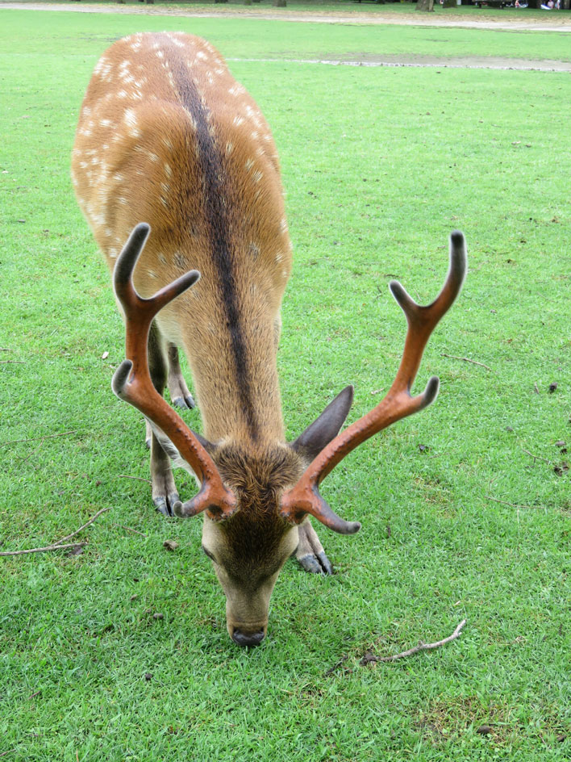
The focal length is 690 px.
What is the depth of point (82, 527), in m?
3.351
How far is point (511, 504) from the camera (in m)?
3.546
